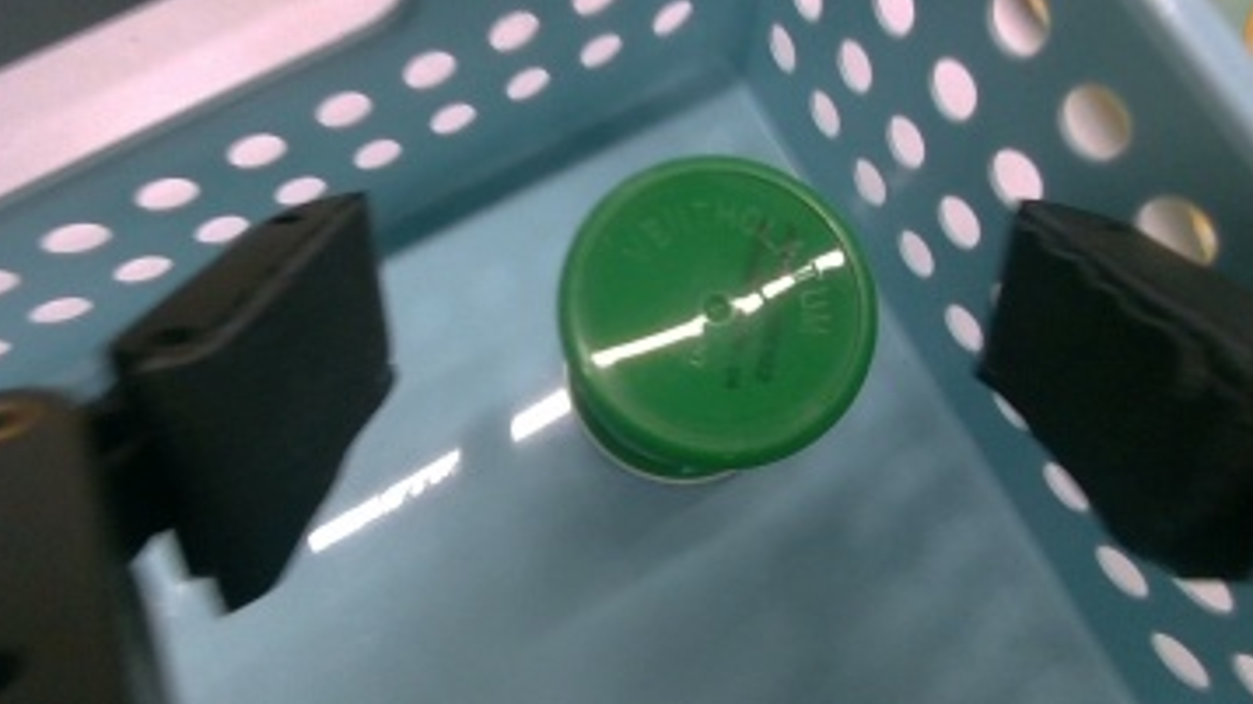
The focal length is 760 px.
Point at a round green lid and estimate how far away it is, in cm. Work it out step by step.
Pixel: (715, 288)
Edges: (690, 158), (744, 468)
Apparent size = sqrt((744 - 690)^2 + (468 - 158)^2) = 315 px
Real size: about 3.9 cm
Depth = focal length * real size / apparent size = 760 * 3.9 / 315 = 9.4 cm
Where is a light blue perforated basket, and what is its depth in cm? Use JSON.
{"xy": [960, 50], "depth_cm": 9.9}
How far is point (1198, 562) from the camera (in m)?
0.07
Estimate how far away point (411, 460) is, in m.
0.14
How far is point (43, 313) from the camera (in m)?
0.12
